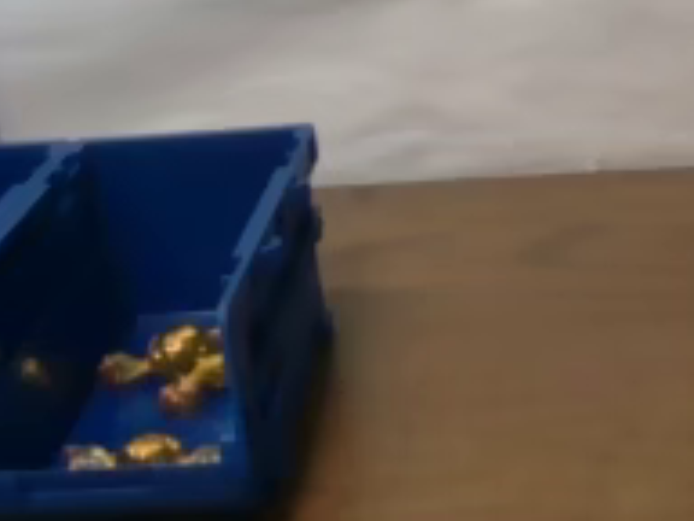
camera depth of pixel (37, 331): 431 millimeters
pixel (157, 468) range from camera: 366 millimeters
pixel (319, 70) depth (from camera): 573 millimeters
closest to lens, pixel (431, 432) or pixel (431, 200): pixel (431, 432)
estimated depth of pixel (334, 27): 563 millimeters
